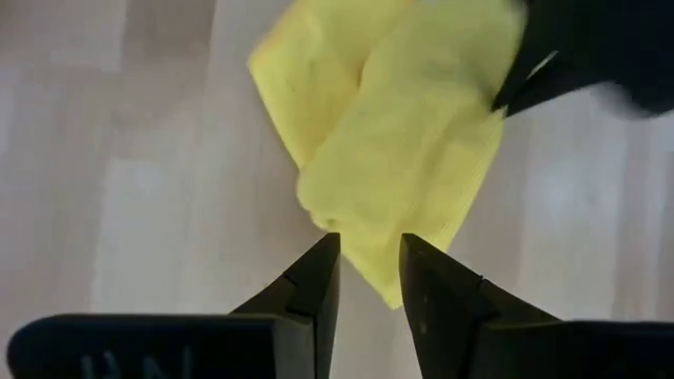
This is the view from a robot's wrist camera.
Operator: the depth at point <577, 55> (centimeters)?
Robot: around 14.7 cm
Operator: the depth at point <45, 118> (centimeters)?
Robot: around 18.6 cm
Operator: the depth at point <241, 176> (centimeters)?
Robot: around 21.0 cm
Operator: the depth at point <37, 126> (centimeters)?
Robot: around 18.6 cm
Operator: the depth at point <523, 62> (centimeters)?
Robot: around 16.9 cm
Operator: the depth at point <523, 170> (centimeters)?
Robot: around 25.6 cm
